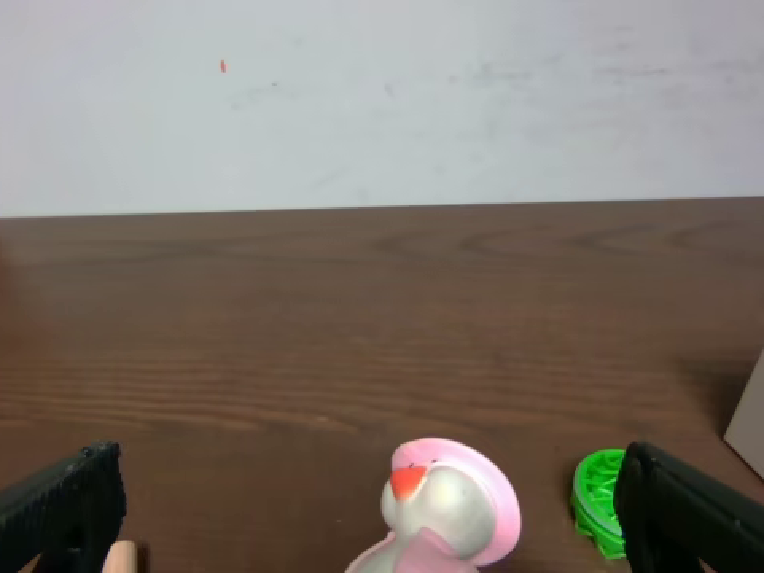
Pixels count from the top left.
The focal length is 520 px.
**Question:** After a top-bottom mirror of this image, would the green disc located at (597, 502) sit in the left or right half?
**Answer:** Right

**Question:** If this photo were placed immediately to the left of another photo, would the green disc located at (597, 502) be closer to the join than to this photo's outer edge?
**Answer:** Yes

